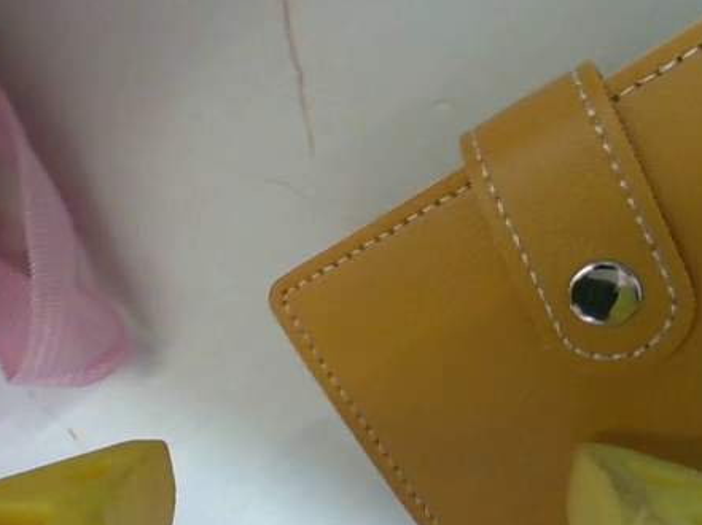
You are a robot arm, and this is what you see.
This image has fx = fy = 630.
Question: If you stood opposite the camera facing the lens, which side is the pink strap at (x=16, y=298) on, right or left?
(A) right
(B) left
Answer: A

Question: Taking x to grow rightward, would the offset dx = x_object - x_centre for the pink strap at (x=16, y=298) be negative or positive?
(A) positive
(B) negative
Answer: B

